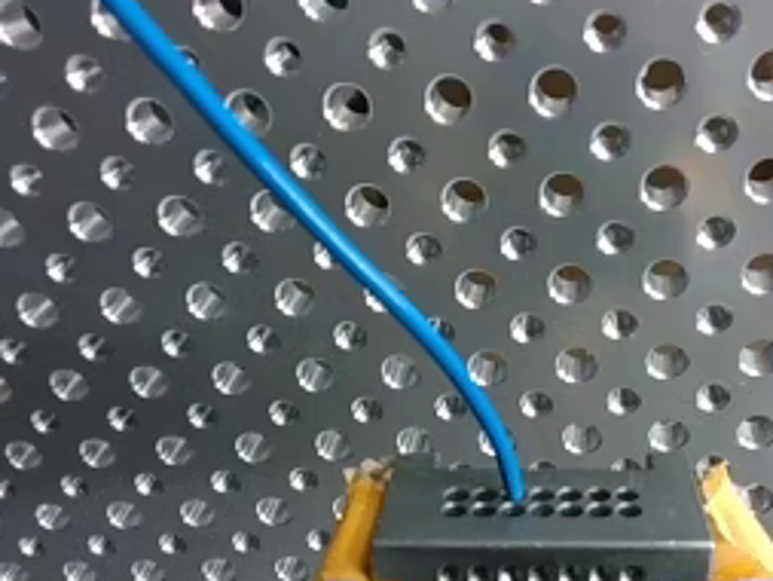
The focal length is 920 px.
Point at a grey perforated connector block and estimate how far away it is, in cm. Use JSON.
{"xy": [603, 539], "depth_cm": 11.1}
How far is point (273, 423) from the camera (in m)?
0.22
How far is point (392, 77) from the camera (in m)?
0.17
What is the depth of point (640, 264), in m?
0.19
